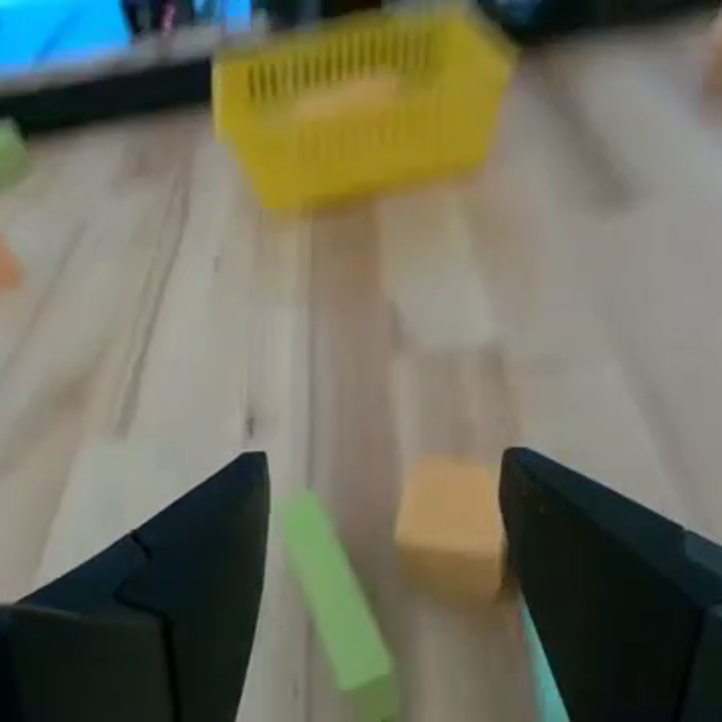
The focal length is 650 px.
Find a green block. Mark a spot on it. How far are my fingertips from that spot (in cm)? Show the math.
Where the fingertips would meet: pixel (383, 481), depth ≈ 11.0 cm
Green block: pixel (345, 624), depth ≈ 16.6 cm
Ahead = object depth - fingertip depth = 16.6 - 11.0 = 5.6 cm
Right of the fingertips ≈ -0.4 cm
Down from the fingertips ≈ 4.7 cm
Straight-line distance = √(ahead² + right² + down²) = √(5.6² + (-0.4)² + 4.7²) = 7.3 cm
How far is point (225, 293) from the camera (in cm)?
32.3
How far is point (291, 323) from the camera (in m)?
0.298
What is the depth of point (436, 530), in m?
0.178
